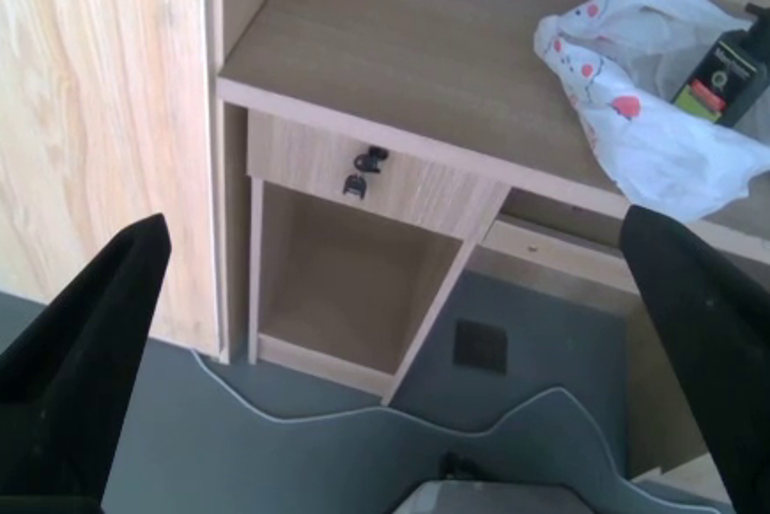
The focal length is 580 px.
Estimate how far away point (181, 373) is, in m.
1.089
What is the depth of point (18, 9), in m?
0.570
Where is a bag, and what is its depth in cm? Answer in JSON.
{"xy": [685, 179], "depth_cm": 52.5}
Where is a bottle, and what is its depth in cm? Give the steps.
Position in the image: (740, 66)
Edge pixels: (715, 44), (764, 87)
Apparent size = sqrt((764 - 715)**2 + (87 - 44)**2) = 65 px
True size ~ 6.5 cm
Depth = focal length * true size / apparent size = 580 * 6.5 / 65 = 58.0 cm
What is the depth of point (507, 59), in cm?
66.8
